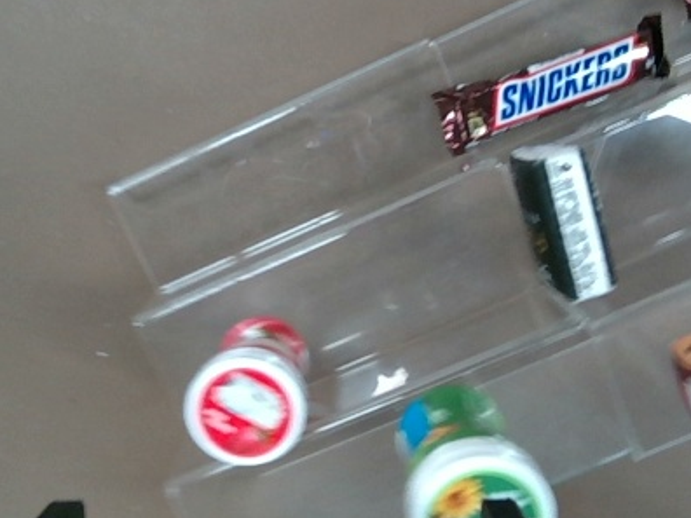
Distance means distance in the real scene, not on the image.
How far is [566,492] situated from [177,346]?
309 mm

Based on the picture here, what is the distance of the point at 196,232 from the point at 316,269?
0.088 metres

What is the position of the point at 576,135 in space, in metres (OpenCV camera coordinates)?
(0.145, -0.078, 0.427)

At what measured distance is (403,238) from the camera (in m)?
0.467

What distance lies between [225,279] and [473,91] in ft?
0.683

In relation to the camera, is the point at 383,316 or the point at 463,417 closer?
the point at 463,417

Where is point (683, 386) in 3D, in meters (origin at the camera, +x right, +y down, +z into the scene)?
(0.162, 0.061, 0.324)

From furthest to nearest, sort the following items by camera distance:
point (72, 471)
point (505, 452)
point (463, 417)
1. point (72, 471)
2. point (463, 417)
3. point (505, 452)

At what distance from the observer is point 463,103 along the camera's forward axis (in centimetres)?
41.6

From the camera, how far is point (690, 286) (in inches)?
12.98

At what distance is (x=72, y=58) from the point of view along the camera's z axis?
0.449 meters

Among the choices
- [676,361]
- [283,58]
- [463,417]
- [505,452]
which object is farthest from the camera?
[283,58]

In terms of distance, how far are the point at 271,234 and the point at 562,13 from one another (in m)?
0.243

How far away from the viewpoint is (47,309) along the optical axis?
1.561ft

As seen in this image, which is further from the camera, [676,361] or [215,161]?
[215,161]

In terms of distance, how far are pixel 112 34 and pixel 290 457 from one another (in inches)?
11.90

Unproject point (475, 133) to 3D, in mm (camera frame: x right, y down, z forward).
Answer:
(80, -78, 419)

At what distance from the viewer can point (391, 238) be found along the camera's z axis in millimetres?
468

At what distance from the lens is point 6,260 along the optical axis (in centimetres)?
47.0

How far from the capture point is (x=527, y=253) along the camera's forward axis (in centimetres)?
46.4

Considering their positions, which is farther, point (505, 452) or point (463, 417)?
point (463, 417)

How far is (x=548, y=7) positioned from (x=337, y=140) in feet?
0.533

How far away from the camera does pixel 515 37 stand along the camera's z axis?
0.448 m
